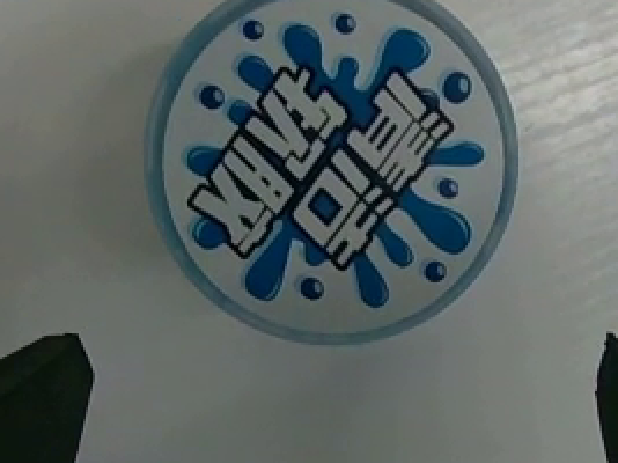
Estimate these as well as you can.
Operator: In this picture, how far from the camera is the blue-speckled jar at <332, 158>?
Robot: Somewhere near 6.1in.
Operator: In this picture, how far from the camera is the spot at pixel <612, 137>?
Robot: Somewhere near 8.4in.
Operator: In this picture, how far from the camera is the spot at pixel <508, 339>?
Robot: Somewhere near 8.8in.
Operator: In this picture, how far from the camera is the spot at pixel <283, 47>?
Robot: Somewhere near 6.0in.
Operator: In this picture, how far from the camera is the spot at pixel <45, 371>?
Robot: Somewhere near 5.3in.
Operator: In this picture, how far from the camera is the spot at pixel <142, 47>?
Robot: Somewhere near 8.7in.
